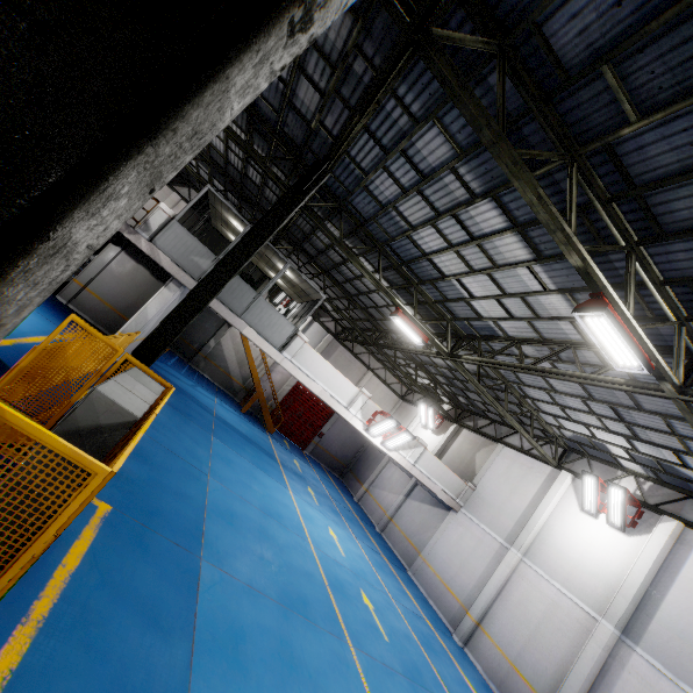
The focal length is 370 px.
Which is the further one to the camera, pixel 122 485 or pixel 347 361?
pixel 347 361

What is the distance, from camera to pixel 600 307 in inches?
233

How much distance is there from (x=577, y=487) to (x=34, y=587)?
16934 millimetres

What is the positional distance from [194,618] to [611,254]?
30.7ft

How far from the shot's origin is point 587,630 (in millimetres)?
11520

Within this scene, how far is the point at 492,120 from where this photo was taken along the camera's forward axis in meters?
5.13

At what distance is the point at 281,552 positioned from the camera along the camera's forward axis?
9.95 m

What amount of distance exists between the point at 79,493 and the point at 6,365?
757 cm

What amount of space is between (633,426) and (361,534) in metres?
12.8

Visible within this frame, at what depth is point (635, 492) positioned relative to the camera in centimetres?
1319

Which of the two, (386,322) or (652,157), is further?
(386,322)

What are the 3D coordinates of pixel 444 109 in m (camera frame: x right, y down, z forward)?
(1.80, -4.30, 6.77)

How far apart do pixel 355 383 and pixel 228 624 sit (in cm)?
2335

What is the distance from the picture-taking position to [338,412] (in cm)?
1611

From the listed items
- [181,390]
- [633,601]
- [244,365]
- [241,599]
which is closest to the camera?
[241,599]

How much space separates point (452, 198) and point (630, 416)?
332 inches

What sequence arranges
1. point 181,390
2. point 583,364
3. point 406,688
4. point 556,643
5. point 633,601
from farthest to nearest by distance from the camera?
1. point 181,390
2. point 556,643
3. point 633,601
4. point 583,364
5. point 406,688

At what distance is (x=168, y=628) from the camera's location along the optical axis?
5204 millimetres

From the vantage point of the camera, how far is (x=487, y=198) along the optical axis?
7.67 m

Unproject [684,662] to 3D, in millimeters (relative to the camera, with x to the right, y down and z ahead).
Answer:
(8999, 8404, 9576)

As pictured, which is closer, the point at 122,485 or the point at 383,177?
the point at 122,485

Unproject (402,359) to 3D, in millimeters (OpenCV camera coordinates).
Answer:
(3694, 884, 23996)

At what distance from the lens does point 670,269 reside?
6.19 m
